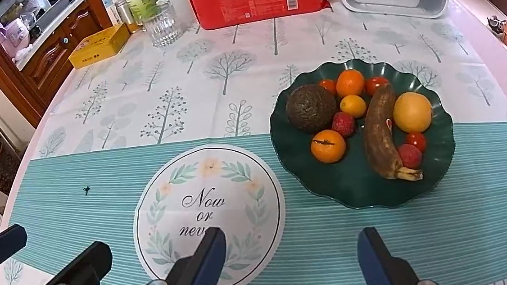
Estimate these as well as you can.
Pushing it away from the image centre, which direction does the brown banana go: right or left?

Right.

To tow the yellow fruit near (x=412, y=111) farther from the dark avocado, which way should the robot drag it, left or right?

Right.

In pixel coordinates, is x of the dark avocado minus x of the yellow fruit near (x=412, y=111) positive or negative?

Negative.

